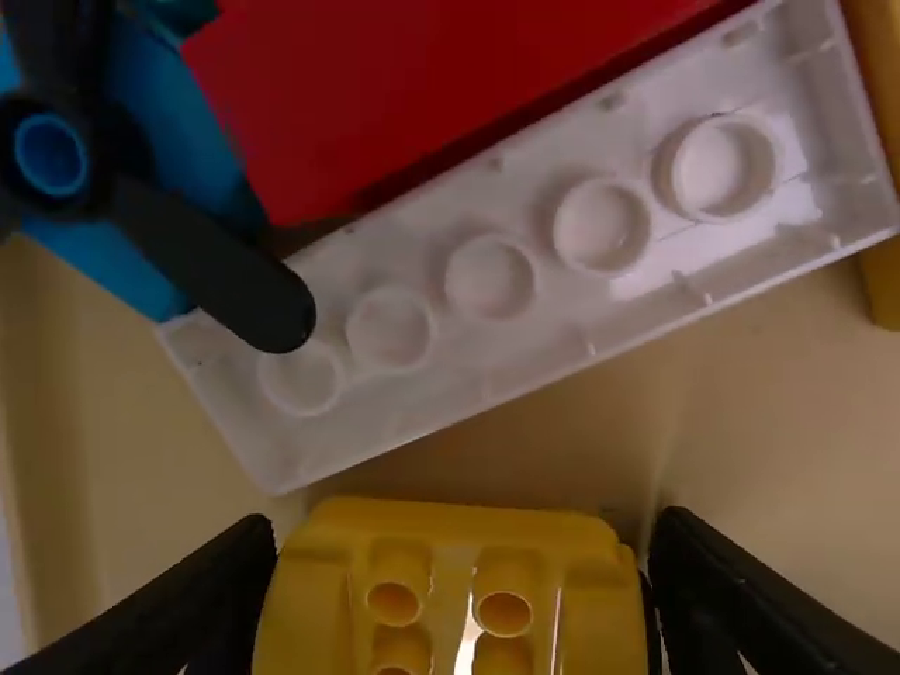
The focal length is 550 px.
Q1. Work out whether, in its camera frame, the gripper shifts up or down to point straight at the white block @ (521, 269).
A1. Up

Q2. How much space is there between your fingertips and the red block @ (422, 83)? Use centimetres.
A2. 7.3 centimetres

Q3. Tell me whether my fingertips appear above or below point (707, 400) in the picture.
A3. Below

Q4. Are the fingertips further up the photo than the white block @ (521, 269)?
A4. No

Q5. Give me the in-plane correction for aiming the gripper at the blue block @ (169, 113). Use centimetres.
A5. 3.6 centimetres left; 6.9 centimetres up

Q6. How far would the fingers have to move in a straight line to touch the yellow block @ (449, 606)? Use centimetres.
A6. 1.5 centimetres

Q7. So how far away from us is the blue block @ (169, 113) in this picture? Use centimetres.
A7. 6.6 centimetres

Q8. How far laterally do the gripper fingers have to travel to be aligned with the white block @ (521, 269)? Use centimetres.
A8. 0.7 centimetres right

